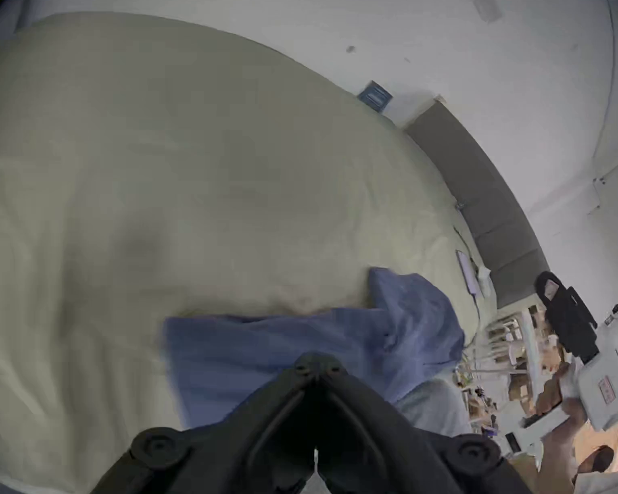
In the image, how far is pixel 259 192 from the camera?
0.902 feet

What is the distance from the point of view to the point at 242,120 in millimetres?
324

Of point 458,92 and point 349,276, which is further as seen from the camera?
point 458,92

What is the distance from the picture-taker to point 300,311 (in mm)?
235

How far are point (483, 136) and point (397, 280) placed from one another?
181.4 cm

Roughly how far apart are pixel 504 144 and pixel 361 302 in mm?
1850

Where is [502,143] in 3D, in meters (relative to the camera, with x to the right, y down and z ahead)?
(1.431, -0.810, 1.197)

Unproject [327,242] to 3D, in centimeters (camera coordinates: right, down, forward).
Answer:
(2.5, -0.7, 31.0)

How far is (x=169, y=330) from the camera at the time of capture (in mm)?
150

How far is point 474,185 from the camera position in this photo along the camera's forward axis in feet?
2.798

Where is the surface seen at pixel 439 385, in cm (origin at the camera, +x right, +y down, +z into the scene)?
(23.0, 24.5, 31.2)

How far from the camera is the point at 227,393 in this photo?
14.7 cm

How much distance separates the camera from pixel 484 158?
817mm

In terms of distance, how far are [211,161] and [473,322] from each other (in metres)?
0.770

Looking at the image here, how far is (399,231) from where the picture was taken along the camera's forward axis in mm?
464

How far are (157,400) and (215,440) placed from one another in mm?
128

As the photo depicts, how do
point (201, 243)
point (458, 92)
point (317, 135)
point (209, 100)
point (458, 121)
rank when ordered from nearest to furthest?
point (201, 243), point (209, 100), point (317, 135), point (458, 121), point (458, 92)

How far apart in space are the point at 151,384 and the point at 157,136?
26.0cm

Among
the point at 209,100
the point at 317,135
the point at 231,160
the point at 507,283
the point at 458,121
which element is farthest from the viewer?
the point at 458,121

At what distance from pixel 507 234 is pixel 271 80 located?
3.368 ft

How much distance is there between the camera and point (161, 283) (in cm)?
16.4

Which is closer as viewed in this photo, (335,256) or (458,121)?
(335,256)

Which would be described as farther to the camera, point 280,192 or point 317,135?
point 317,135
